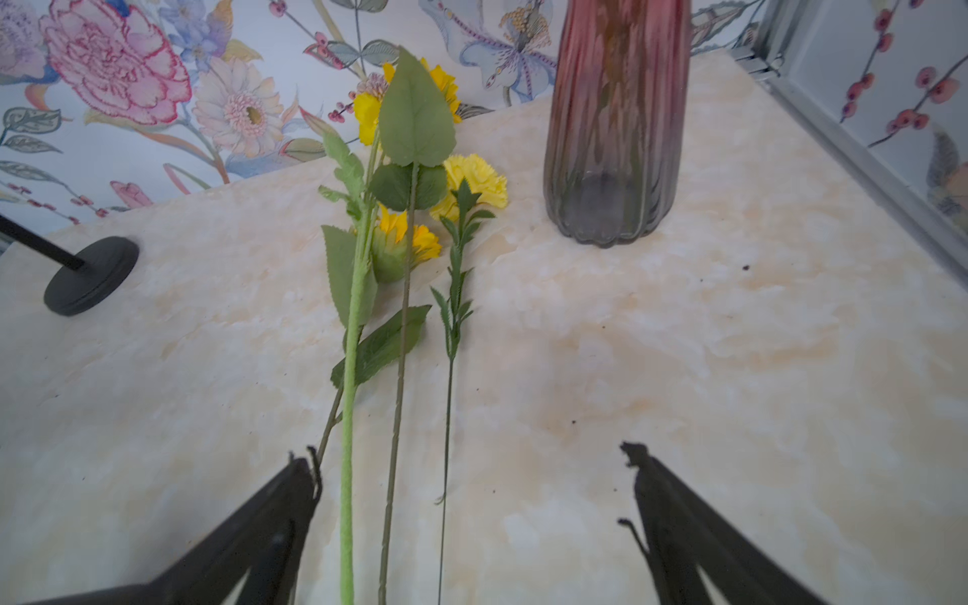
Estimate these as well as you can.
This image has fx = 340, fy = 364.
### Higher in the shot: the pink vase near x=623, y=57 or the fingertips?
the pink vase near x=623, y=57

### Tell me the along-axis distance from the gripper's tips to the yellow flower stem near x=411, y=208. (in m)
0.232 m

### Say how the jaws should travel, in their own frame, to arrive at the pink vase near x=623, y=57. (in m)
right by 0.085 m, up by 0.113 m and forward by 0.168 m

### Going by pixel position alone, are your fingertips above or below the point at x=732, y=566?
above

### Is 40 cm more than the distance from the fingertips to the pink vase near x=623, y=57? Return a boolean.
true

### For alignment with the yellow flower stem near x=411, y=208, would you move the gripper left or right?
left

